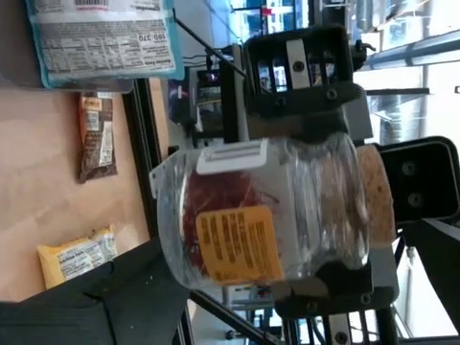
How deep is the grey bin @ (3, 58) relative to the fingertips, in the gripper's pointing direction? 20.4 cm.
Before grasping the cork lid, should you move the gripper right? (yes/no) Yes.
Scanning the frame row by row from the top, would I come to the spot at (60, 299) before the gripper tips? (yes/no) No.
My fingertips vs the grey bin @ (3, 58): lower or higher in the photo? Lower.
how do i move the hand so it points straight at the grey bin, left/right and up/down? 26.3 cm left / 6.0 cm up.
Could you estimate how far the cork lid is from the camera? 7.6 cm.
